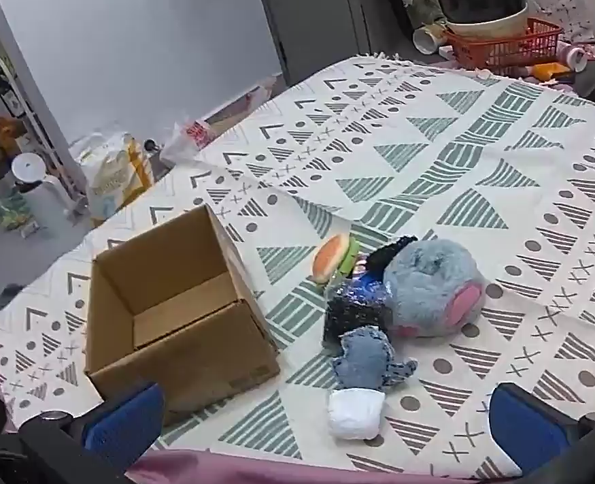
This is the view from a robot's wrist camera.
**Question:** what's the real distance the surface at (394, 353) to the patterned bedspread seen at (514, 168)
In centimeters, please. Answer in a sentence.
**Answer:** As the crow flies, the surface at (394, 353) to the patterned bedspread seen at (514, 168) is 31.4 centimetres.

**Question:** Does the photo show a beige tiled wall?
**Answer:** No.

**Question:** What's the camera's distance to the fluffy grey-blue plush seen at (429, 287)? In centimeters, please. Answer in a sentence.
**Answer:** The range from the camera to the fluffy grey-blue plush seen at (429, 287) is 41.4 centimetres.

